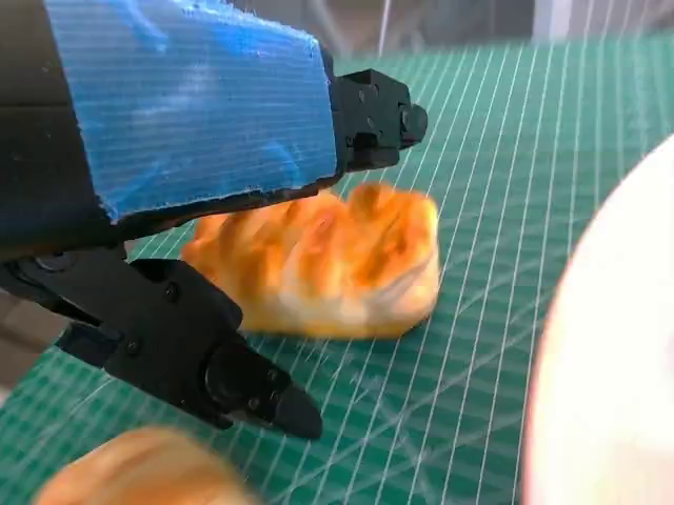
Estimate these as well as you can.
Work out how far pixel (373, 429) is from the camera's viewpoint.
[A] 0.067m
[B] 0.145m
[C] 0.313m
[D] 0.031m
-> B
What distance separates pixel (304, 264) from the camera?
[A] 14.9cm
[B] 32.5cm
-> A
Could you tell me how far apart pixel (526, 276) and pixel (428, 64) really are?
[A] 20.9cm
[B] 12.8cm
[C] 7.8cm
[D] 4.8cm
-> A
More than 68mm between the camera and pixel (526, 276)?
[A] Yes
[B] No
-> A
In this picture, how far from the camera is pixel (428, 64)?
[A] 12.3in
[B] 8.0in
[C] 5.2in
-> A
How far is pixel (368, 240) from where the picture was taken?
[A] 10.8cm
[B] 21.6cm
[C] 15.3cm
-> C
